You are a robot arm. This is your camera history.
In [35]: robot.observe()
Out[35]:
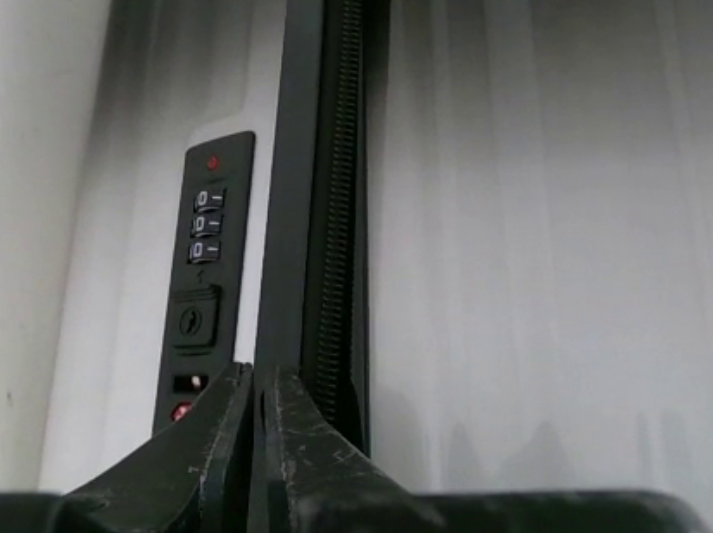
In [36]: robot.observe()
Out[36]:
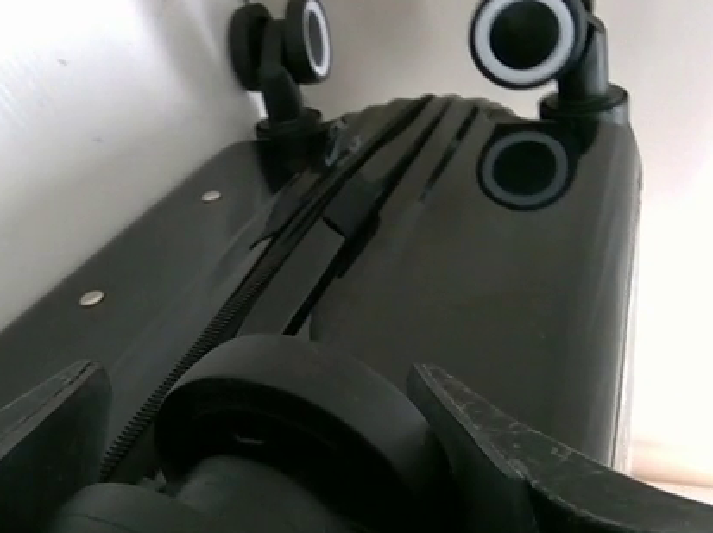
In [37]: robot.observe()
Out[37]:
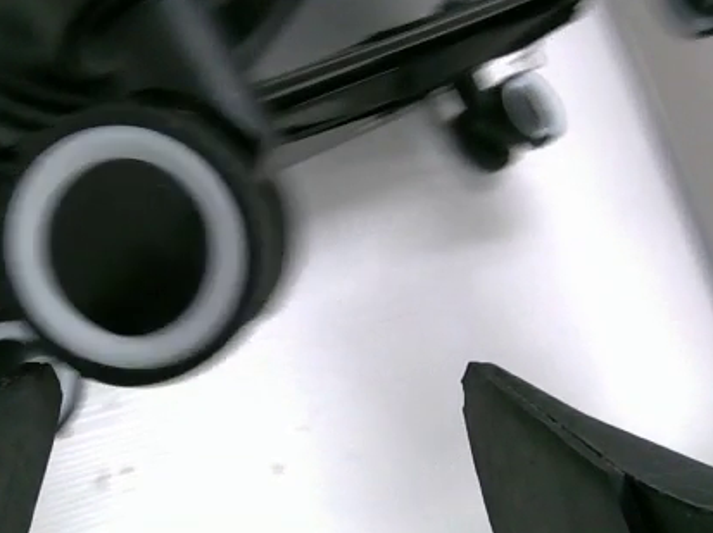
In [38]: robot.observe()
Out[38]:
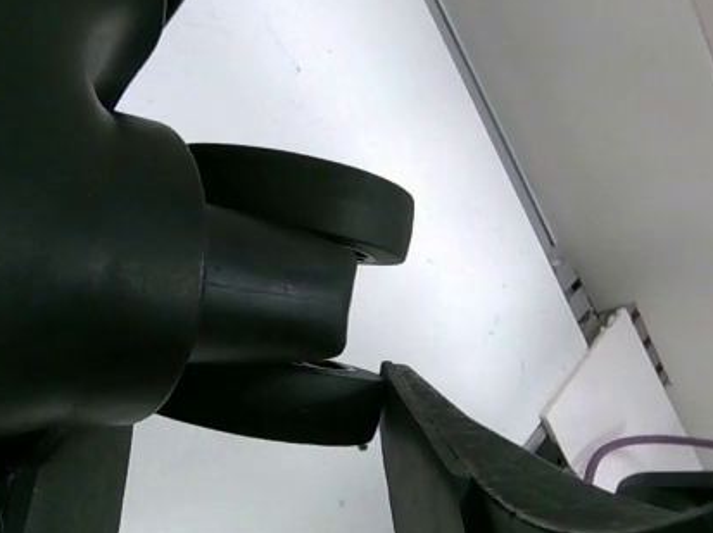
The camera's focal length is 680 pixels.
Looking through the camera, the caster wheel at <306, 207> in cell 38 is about 126 mm away.
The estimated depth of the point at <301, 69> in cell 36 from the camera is 404 mm.
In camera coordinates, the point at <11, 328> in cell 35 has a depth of 209 mm.
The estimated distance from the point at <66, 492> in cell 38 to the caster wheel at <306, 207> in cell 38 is 64 mm.
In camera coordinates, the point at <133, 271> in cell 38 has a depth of 88 mm.
